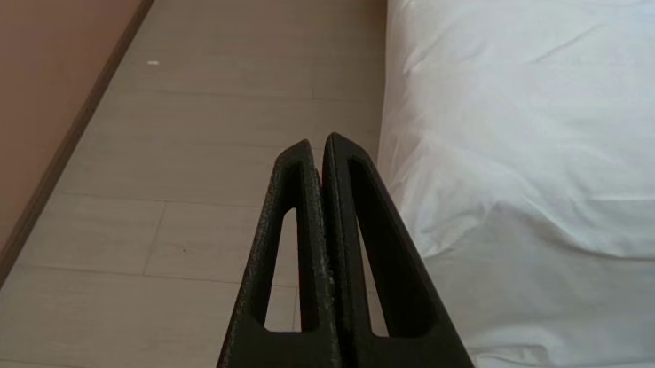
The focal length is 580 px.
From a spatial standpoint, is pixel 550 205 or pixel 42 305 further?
pixel 42 305

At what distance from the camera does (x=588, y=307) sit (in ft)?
1.901

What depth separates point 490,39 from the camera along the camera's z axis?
62.8cm

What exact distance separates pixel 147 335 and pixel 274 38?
1.066 metres

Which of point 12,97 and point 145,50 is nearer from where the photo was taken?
point 12,97

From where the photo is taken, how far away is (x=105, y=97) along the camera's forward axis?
4.943 feet

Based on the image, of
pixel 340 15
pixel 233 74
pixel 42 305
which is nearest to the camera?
pixel 42 305

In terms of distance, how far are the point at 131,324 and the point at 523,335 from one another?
67.9 centimetres

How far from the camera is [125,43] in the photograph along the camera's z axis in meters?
1.664

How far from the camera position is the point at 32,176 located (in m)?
1.153

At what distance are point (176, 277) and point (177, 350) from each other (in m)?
0.162

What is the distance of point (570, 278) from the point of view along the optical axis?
56.0 centimetres

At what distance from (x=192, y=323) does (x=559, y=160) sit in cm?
71.8

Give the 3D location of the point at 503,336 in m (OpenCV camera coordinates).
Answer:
(0.180, 0.158, 0.619)

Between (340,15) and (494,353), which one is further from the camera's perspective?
(340,15)

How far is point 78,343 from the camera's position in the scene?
3.173 feet

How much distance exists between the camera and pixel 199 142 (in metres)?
1.393

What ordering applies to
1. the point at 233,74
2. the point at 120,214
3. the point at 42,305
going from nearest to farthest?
the point at 42,305 → the point at 120,214 → the point at 233,74

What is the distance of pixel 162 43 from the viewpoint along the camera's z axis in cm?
171.3

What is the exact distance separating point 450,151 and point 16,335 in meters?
0.840

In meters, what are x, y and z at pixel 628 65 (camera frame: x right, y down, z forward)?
(0.287, -0.114, 0.586)

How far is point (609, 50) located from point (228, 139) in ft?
3.139

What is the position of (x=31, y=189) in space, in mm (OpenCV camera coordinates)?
(-620, 11, 1155)
